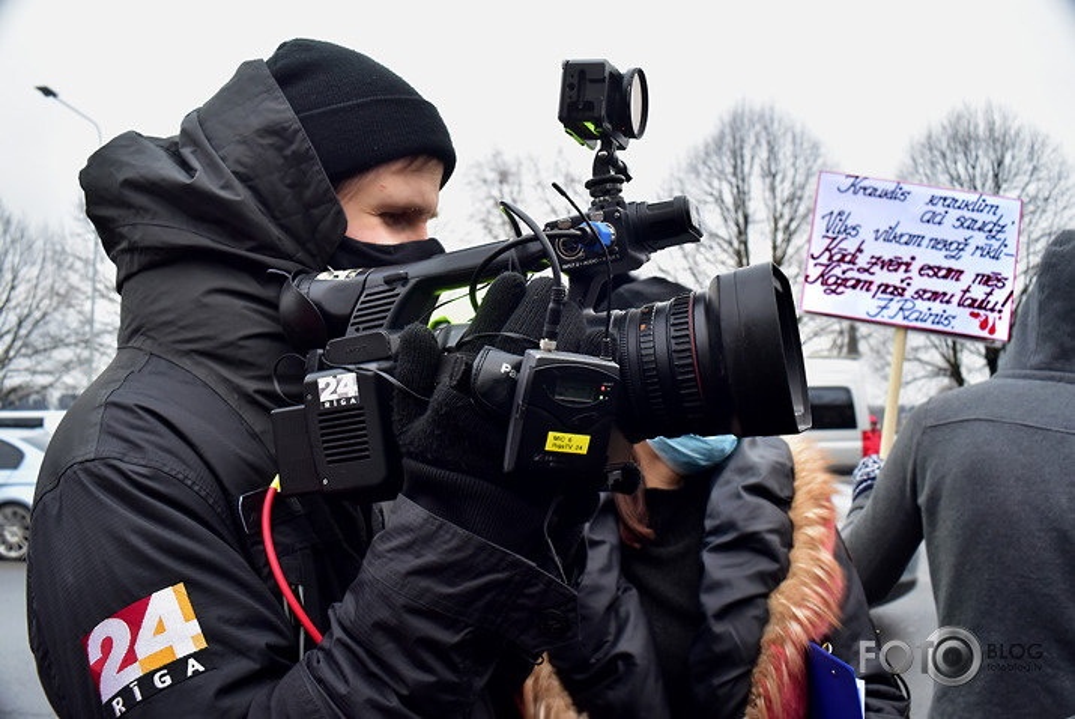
[request] Is the red cable near (277, 564) nearer to the point the photo was taken from than the white placard near (913, 256)? (yes/no)
[reply] yes
[request] What's the camera depth reading for the black knit hat near (357, 109) in centimeters?
[reply] 100.9 cm
[request] From the camera, how far is the black gloves near (474, 430) in centimeters?
[reply] 76.1 cm
[request] In this photo, does the camera lens near (714, 361) lie less than 50 cm from the point the shot was taken from? (yes/no)
[reply] no
[request] For this image, determine the depth of the spot at (923, 506). Use centimeters.
[reply] 121.1 cm
[request] Report the depth value at the spot at (1069, 357). Use centimeters.
[reply] 118.7 cm
[request] i need the depth for the spot at (69, 578)
Use centimeters.
[reply] 76.0 cm
[request] Say whether the spot at (284, 194) is located less than 200 cm from the camera that shot this. (yes/no)
[reply] yes
